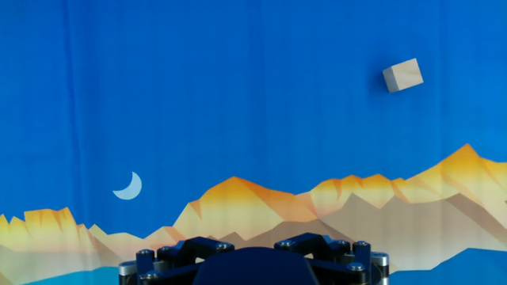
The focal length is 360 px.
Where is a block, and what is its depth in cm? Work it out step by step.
Location: (402, 74)
Edges: (398, 63), (406, 88)
Apparent span = sqrt((406 - 398)**2 + (88 - 63)**2) = 26 px
Physical span ~ 3.1 cm
Depth = focal length * physical span / apparent span = 360 * 3.1 / 26 = 42.9 cm
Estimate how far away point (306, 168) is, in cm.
45.1
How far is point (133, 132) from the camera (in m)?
0.448
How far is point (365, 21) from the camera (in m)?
0.449
